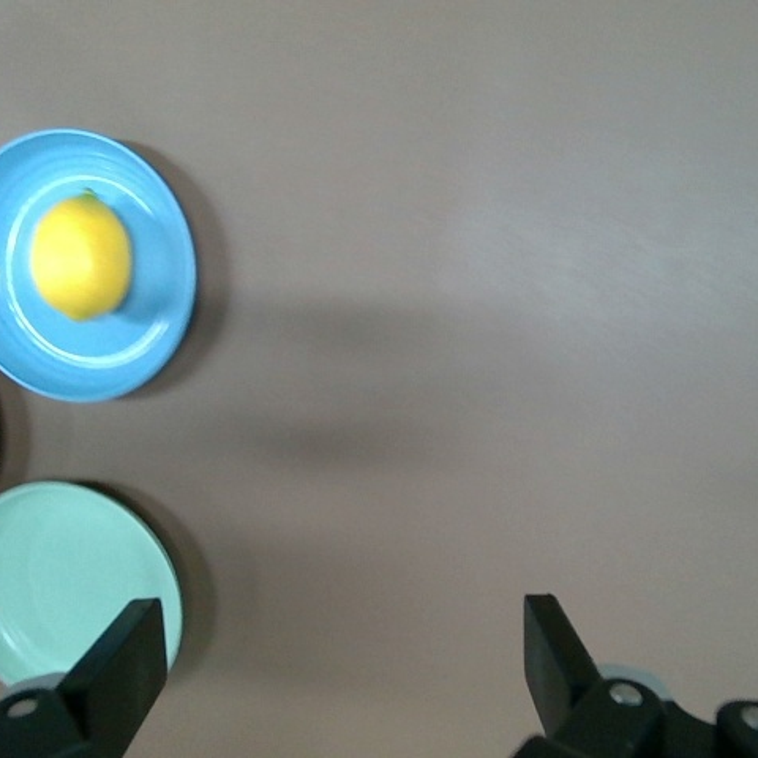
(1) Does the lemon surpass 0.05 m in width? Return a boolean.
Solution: true
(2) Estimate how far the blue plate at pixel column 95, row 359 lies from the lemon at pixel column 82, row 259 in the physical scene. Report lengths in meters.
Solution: 0.091 m
